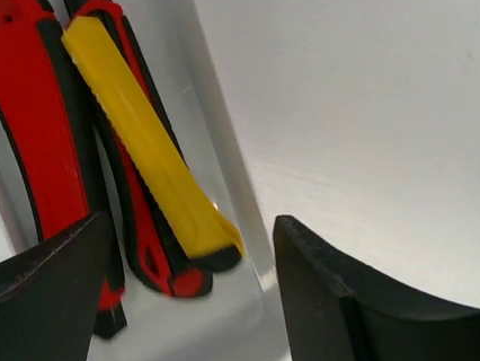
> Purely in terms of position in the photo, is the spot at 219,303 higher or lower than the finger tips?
The spot at 219,303 is lower in the photo.
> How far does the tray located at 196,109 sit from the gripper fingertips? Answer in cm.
That's about 8.2 centimetres.
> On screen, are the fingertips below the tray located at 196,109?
Yes.
